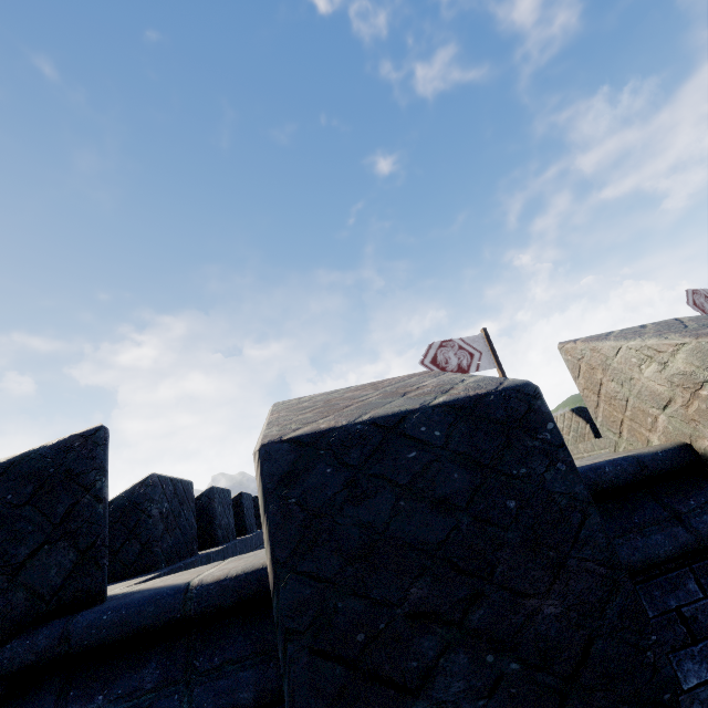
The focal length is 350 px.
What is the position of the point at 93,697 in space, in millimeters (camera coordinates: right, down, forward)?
(-1102, 1454, 1498)

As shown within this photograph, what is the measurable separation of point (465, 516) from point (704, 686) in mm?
1586

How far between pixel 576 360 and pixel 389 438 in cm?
229

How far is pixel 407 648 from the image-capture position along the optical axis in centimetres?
123

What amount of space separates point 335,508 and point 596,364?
2.50 metres

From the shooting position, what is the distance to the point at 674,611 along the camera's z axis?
71.7 inches

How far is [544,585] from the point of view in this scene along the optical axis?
4.42 ft

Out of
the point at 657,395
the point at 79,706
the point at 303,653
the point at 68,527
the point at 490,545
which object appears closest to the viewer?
the point at 303,653

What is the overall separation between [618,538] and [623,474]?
38 centimetres

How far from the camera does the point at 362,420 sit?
5.14 ft

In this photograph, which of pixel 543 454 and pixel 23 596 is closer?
pixel 543 454

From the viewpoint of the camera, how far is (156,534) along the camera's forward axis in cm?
375

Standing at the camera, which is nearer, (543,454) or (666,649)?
(543,454)

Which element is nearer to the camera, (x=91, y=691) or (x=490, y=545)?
(x=490, y=545)

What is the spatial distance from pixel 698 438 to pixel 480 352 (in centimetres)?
1121

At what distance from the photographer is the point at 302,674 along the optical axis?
1.18 metres

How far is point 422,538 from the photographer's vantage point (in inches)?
54.2

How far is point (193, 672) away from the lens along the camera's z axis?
1549 mm

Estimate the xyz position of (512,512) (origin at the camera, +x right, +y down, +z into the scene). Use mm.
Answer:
(647, 647, 1443)

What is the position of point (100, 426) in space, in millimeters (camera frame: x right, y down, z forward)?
(-1581, 451, 2205)

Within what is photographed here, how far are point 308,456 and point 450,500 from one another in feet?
2.00

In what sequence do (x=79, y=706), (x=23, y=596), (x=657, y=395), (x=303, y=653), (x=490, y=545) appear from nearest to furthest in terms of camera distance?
(x=303, y=653)
(x=490, y=545)
(x=79, y=706)
(x=23, y=596)
(x=657, y=395)

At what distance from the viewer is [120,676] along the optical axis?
1.55 m
